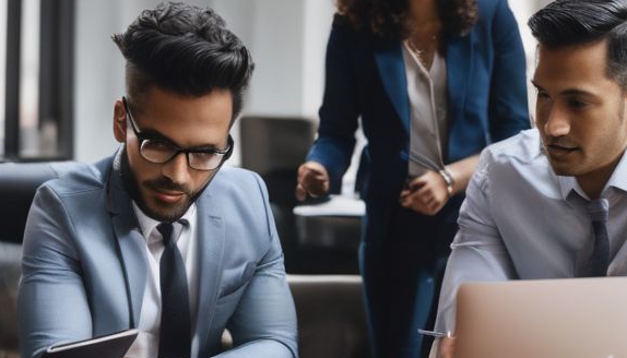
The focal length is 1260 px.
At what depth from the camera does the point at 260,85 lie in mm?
6789

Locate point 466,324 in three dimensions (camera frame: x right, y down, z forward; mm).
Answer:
(172, 164, 1439)

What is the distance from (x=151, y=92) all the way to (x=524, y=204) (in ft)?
2.31

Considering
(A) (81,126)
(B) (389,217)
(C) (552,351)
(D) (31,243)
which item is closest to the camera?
(C) (552,351)

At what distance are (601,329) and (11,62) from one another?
692 cm

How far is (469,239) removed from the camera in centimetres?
234

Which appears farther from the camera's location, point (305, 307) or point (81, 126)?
point (81, 126)

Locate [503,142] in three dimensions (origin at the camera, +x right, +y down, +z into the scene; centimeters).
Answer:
(35, -7, 238)

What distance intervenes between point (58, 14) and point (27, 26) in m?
0.25

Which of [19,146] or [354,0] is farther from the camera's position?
[19,146]

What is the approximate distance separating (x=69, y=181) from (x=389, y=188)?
3.09 ft

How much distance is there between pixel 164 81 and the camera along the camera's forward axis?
6.67 ft

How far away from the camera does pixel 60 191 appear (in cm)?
209

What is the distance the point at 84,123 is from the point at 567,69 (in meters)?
5.25

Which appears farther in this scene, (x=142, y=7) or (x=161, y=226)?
(x=142, y=7)

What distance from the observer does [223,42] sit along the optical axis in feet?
6.85

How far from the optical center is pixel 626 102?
7.36ft

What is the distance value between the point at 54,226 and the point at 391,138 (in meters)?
1.03

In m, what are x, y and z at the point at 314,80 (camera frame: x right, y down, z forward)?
(0.00, -0.51, 6.57)

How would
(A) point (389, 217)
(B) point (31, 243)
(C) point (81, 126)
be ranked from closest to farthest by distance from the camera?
(B) point (31, 243)
(A) point (389, 217)
(C) point (81, 126)

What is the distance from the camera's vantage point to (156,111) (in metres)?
2.03

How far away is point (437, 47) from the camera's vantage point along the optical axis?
9.52 ft

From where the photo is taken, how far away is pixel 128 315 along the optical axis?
2.04m
